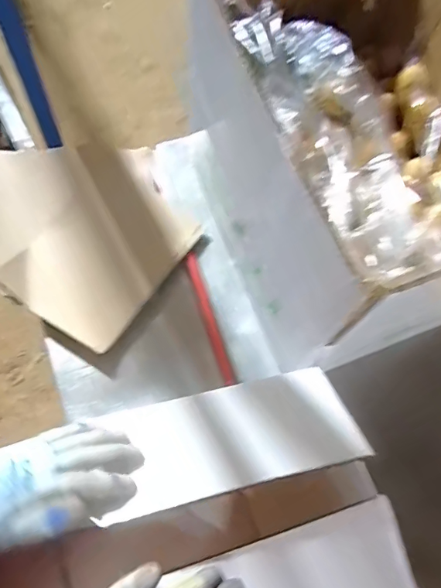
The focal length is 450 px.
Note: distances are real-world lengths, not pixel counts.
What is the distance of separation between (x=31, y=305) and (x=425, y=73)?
0.57 m

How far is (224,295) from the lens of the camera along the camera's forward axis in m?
0.70

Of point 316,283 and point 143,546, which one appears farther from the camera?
point 316,283

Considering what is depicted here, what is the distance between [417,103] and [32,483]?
0.58 m

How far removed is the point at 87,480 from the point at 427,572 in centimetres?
45.5

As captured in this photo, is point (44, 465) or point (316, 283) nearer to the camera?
point (44, 465)

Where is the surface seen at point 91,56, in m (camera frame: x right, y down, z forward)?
(-0.491, -0.825, 1.901)

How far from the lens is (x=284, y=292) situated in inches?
26.40

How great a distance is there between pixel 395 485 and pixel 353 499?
0.777ft

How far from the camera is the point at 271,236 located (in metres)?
0.70

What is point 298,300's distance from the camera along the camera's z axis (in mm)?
658

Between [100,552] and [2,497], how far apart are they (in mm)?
101

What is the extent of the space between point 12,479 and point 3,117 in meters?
1.56

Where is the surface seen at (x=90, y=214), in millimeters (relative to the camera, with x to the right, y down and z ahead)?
(-213, -112, 765)

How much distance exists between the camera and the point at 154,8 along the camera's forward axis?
6.048 ft

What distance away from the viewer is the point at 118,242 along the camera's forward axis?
0.79 meters

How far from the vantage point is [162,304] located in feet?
2.16

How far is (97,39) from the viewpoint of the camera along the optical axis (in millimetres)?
1887

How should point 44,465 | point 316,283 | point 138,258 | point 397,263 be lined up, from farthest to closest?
point 138,258 > point 316,283 > point 397,263 > point 44,465

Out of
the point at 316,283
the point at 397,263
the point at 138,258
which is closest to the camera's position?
the point at 397,263

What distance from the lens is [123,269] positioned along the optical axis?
794 mm

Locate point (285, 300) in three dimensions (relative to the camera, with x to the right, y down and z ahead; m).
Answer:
(0.090, 0.022, 0.668)

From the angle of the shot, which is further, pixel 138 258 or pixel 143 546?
pixel 138 258
